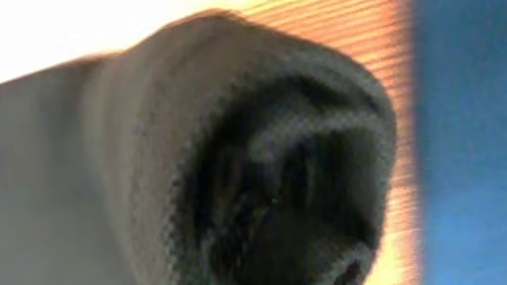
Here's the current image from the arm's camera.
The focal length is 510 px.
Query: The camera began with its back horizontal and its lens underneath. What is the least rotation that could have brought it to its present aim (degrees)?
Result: 17
